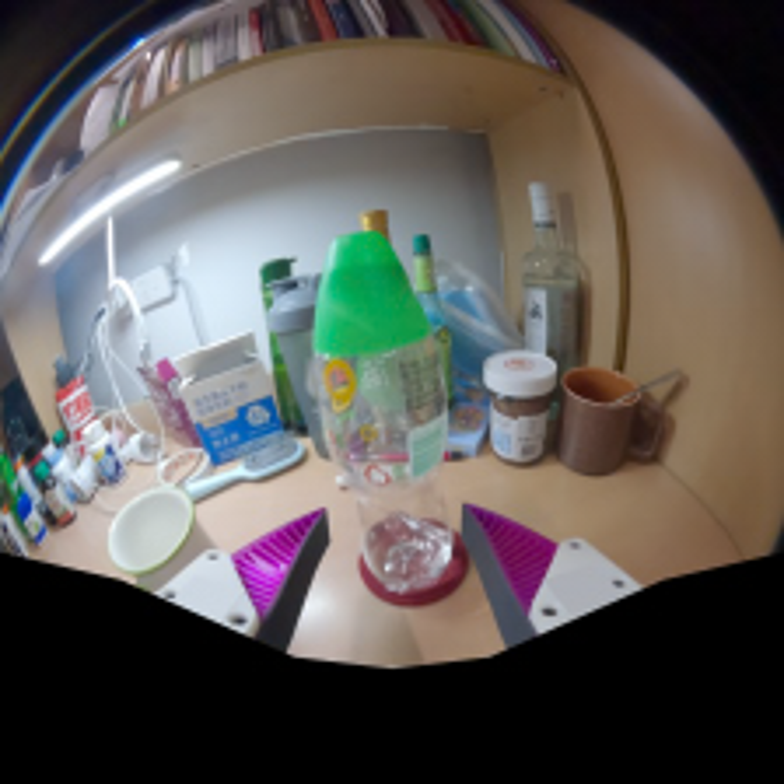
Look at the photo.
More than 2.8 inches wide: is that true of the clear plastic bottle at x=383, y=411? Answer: No.
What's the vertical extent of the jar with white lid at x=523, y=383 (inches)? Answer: 4.1
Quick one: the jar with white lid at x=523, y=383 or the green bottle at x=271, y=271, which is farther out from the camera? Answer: green bottle
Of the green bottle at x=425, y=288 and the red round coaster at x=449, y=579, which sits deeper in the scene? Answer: green bottle
